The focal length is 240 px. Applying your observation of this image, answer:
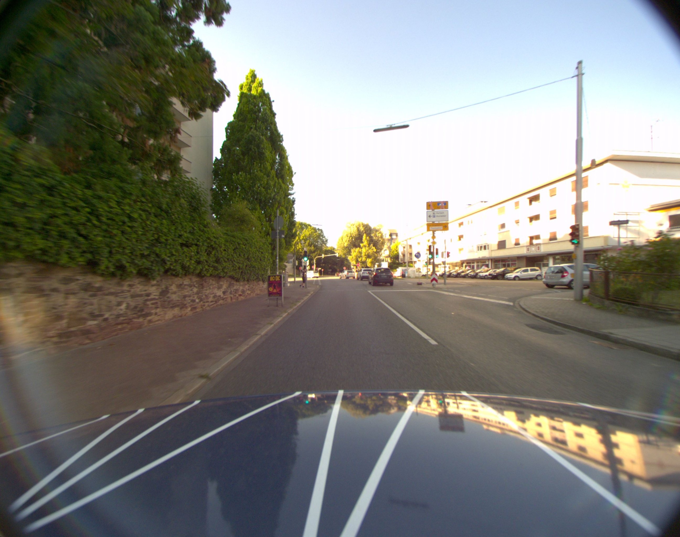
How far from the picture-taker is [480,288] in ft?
57.1

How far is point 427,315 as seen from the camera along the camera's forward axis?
27.0 feet

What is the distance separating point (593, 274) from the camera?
28.5 ft

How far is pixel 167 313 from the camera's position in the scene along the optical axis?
6565 mm

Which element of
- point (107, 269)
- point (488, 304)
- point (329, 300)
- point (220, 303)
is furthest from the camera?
point (329, 300)

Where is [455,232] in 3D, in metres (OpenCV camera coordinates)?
(25.06, -8.41, 52.68)

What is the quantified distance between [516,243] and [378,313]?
3766cm

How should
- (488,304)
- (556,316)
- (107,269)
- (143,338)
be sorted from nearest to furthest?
(107,269) → (143,338) → (556,316) → (488,304)

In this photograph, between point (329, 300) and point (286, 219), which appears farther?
point (286, 219)

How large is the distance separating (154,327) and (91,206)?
3.15m

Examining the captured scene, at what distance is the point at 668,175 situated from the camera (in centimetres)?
2494

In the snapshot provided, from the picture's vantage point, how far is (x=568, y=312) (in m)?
8.15

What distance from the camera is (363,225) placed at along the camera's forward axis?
71.6 meters

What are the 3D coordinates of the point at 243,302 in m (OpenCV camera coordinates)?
(-4.52, 1.47, 11.06)

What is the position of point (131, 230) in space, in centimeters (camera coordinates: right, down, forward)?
(-447, -85, 508)

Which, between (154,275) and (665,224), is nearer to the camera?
(154,275)

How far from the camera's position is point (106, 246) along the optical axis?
4607 mm

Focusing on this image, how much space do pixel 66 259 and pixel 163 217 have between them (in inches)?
95.1

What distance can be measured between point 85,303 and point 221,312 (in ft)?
14.3

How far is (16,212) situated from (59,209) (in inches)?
20.7

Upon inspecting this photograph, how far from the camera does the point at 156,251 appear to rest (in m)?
5.82

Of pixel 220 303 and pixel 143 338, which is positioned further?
pixel 220 303

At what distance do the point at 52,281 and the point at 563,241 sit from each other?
40.5 m
